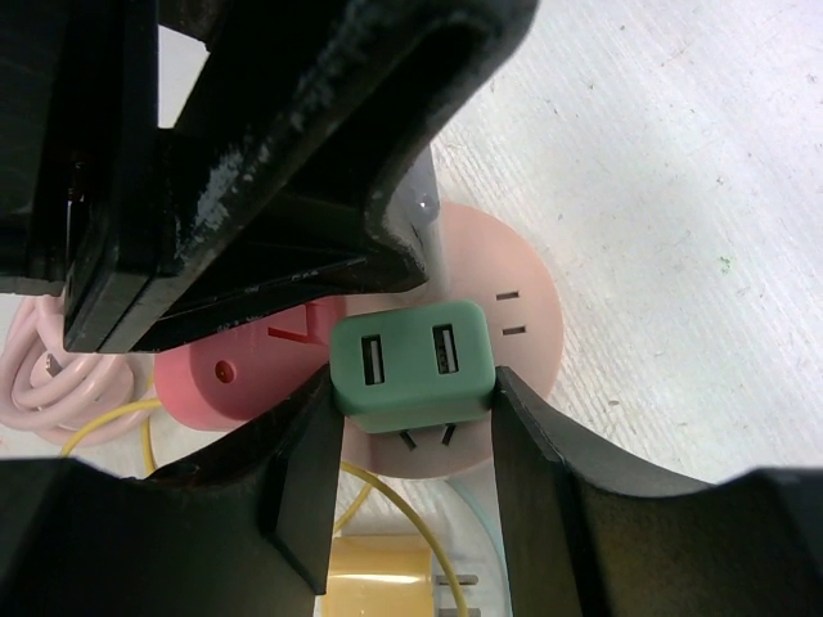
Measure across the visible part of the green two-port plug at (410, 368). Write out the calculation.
Actual size ~ 3.8 cm
Opposite edges: (333, 381), (493, 355)
Size in the image = sqrt((493 - 333)**2 + (381 - 355)**2) = 162 px
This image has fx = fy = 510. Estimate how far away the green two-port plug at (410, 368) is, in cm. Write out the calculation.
Distance = focal length * actual size / size in the image = 510 * 3.8 / 162 = 12.0 cm
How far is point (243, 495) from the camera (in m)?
0.063
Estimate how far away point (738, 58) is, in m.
0.200
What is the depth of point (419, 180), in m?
0.124
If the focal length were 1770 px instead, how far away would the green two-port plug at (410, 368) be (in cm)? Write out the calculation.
Distance = focal length * actual size / size in the image = 1770 * 3.8 / 162 = 41.5 cm
